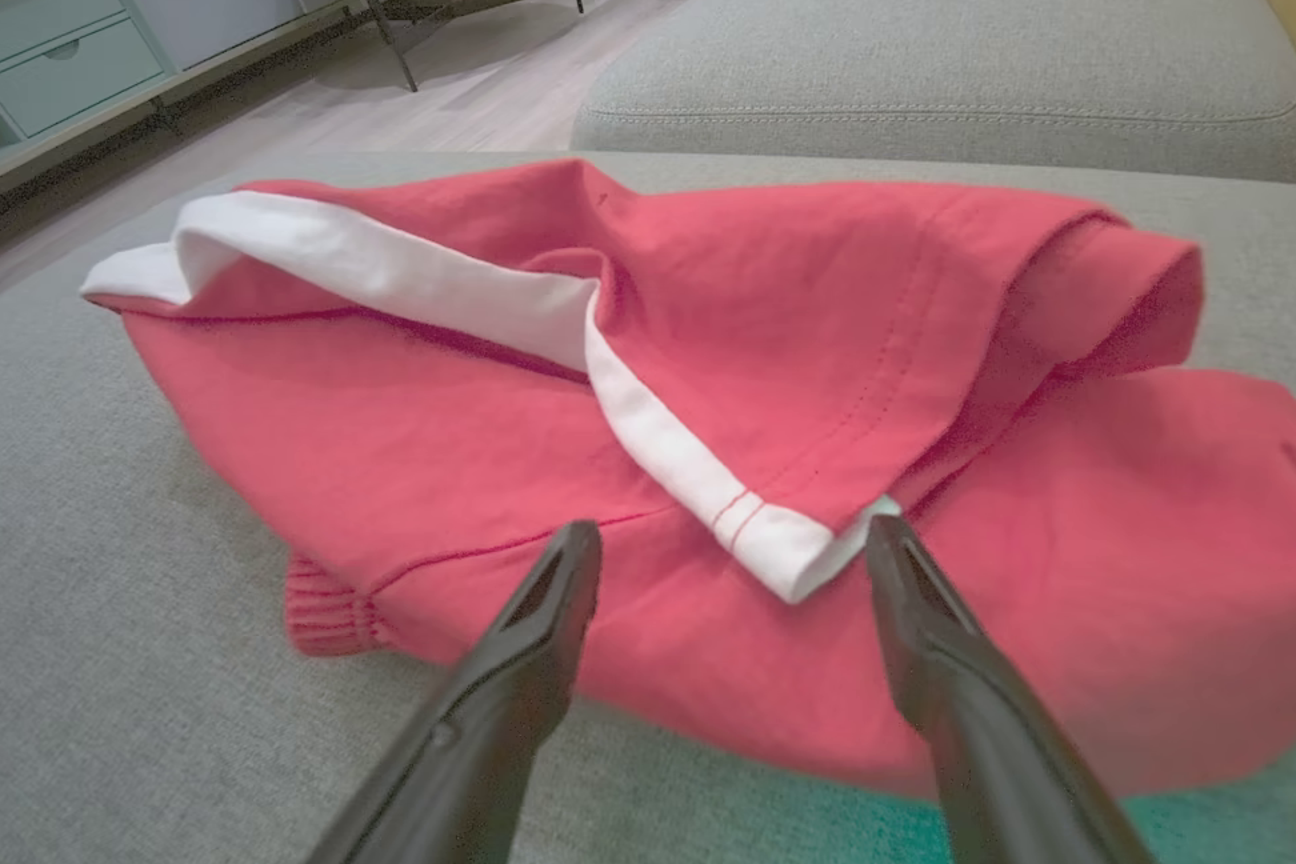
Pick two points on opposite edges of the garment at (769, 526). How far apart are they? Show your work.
Physical size ≈ 10.4 cm
Edge pixels: (754, 758), (791, 188)
Size in the image = √((791 - 754)² + (758 - 188)²) = 571 px
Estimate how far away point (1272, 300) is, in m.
0.188
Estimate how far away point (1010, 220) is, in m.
0.107
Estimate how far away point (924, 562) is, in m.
0.093
